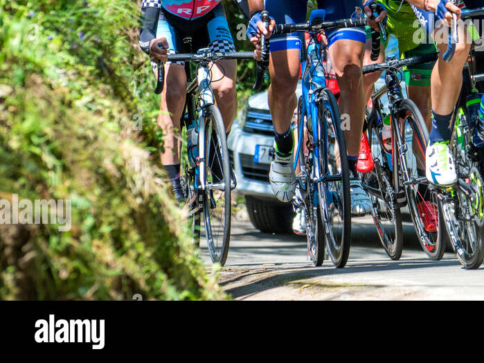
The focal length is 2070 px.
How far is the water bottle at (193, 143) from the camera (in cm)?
1474.2
